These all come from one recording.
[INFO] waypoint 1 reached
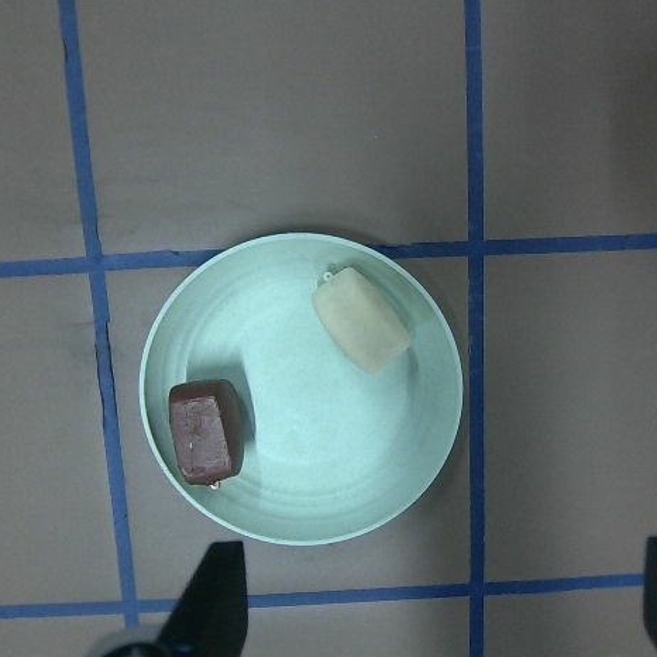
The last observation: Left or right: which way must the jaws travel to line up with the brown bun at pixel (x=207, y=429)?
left
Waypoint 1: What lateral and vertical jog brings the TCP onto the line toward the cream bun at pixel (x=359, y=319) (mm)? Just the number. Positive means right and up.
[-32, +32]
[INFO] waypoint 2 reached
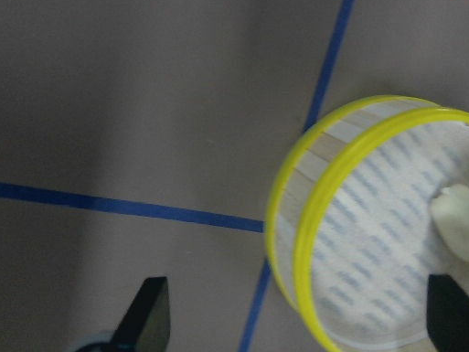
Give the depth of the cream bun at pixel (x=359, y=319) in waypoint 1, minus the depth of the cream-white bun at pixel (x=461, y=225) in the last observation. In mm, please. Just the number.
68
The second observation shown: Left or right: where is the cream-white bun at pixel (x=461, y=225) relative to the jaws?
right
